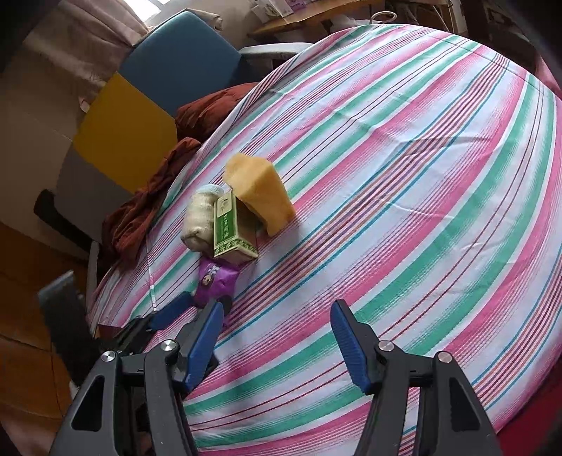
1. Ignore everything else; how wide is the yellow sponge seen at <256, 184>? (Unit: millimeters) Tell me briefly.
The yellow sponge seen at <256, 184> is roughly 35 millimeters across.
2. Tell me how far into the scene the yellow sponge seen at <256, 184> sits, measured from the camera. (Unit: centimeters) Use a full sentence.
Along the camera's viewing axis, the yellow sponge seen at <256, 184> is 16.0 centimeters out.
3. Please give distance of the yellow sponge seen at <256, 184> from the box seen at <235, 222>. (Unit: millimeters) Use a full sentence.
The Euclidean distance from the yellow sponge seen at <256, 184> to the box seen at <235, 222> measures 53 millimeters.
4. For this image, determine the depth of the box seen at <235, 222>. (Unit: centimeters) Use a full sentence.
From where the picture was taken, the box seen at <235, 222> is about 20.0 centimeters away.
